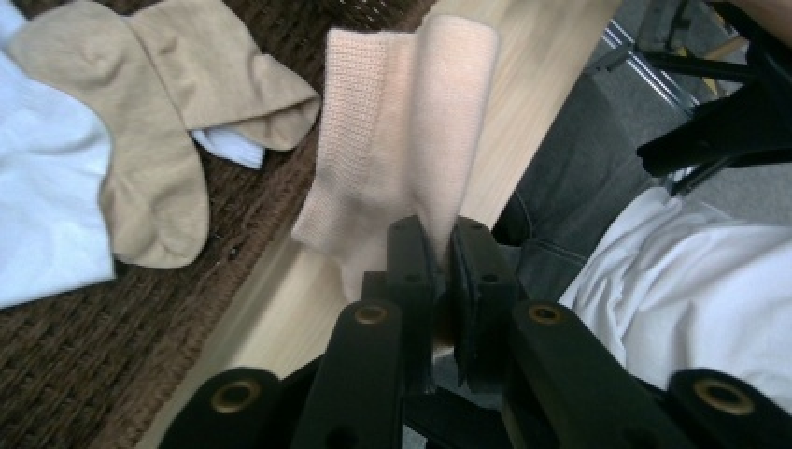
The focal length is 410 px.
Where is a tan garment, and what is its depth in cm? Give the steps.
Position in the image: (228, 85)
Opposite edges: (181, 114), (253, 40)
Apparent size = √((253 − 181)² + (114 − 40)²) = 103 px
Real size ≈ 6.7 cm
Depth = focal length × real size / apparent size = 410 × 6.7 / 103 = 26.7 cm
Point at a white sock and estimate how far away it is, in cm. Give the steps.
Position in the image: (223, 143)
Opposite edges: (223, 158), (233, 130)
Apparent size = √((233 − 223)² + (158 − 130)²) = 30 px
Real size ≈ 2.0 cm
Depth = focal length × real size / apparent size = 410 × 2.0 / 30 = 27.3 cm
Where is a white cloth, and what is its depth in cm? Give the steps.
Position in the image: (56, 257)
Opposite edges: (56, 90), (56, 292)
Apparent size = 292 − 90 = 202 px
Real size ≈ 11.9 cm
Depth = focal length × real size / apparent size = 410 × 11.9 / 202 = 24.2 cm
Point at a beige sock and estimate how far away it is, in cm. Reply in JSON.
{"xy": [408, 79], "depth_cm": 9.2}
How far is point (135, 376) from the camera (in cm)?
26.0
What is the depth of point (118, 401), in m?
0.256
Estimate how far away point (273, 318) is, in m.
0.293
